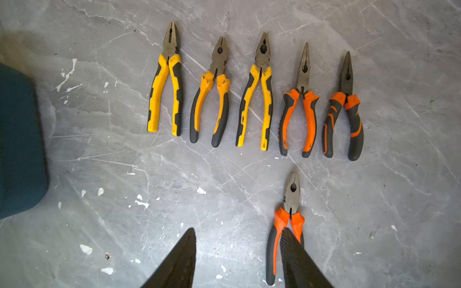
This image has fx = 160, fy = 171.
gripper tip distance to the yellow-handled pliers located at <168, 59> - 27 cm.
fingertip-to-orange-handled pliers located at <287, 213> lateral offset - Right 8 cm.
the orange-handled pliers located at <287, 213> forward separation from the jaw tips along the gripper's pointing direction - 11 cm.
